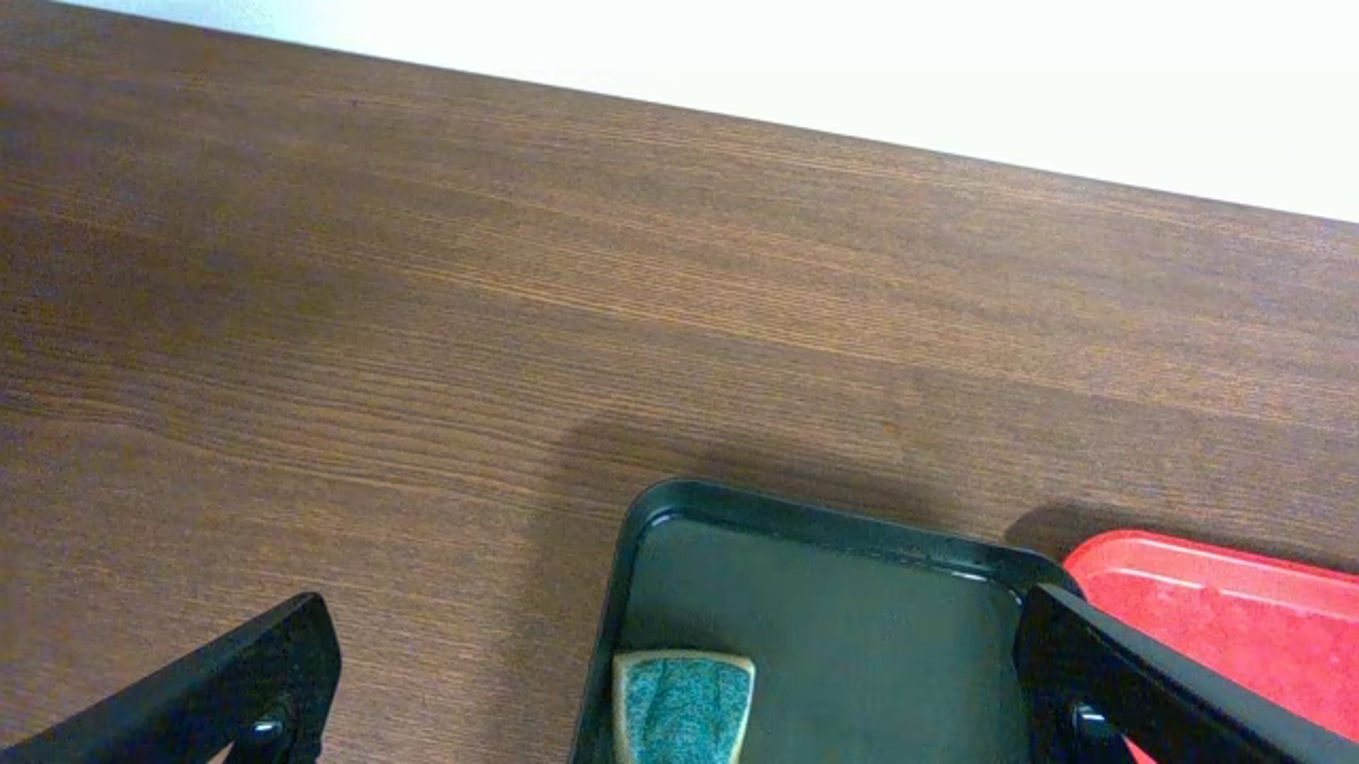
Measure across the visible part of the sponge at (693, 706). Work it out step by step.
True size ~ 5.0 cm
Edge pixels: (614, 706), (748, 706)
Size in the image = 748 - 614 = 134 px
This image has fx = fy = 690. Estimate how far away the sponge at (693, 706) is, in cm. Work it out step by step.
Distance = focal length * true size / size in the image = 690 * 5.0 / 134 = 25.7 cm
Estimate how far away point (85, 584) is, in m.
0.29
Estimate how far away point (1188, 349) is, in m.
0.37
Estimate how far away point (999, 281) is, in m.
0.38
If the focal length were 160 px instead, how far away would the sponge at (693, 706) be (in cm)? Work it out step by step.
Distance = focal length * true size / size in the image = 160 * 5.0 / 134 = 6.0 cm
